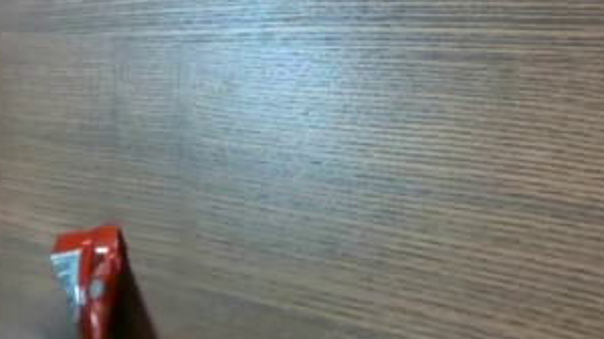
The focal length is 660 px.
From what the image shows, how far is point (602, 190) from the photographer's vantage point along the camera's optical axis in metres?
0.201

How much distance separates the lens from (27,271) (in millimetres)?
328

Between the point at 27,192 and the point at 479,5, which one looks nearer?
the point at 479,5

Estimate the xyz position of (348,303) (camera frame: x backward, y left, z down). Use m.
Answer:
(-0.245, -0.018, 0.050)

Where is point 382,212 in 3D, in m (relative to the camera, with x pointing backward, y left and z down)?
(-0.236, -0.029, 0.016)

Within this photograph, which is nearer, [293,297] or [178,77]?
[293,297]

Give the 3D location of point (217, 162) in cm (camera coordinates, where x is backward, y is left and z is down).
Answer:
(-27.0, 3.4, -0.3)

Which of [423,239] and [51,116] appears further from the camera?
[51,116]

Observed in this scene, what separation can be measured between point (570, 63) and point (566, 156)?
0.029 metres

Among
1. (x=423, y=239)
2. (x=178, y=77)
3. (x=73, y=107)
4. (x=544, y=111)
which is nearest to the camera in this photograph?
(x=544, y=111)

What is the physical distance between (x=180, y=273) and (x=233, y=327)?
3.3 cm

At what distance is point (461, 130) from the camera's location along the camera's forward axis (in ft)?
0.725

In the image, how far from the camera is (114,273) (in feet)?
0.969

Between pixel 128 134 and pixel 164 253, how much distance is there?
55mm

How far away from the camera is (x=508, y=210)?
0.706ft

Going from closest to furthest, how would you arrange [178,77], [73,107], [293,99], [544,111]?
[544,111] → [293,99] → [178,77] → [73,107]

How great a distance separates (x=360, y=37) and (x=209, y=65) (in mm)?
67

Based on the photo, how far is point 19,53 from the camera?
32.2 cm

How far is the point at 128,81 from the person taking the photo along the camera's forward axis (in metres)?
0.290

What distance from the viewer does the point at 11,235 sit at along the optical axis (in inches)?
13.08

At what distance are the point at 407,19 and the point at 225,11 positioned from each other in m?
0.077

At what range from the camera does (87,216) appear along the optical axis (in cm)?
30.6

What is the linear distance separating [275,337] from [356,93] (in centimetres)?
10.2
